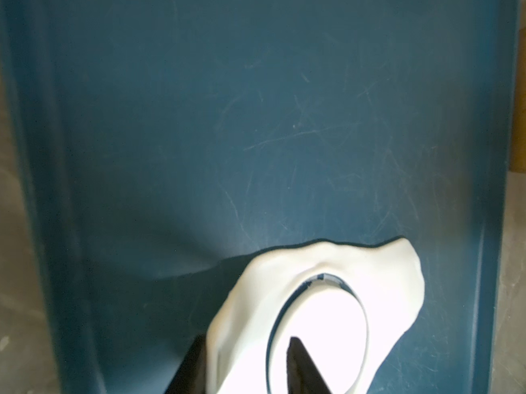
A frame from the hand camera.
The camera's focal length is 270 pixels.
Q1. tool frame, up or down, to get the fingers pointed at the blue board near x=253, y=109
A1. Up.

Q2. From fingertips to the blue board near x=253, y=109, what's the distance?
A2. 8.7 centimeters.

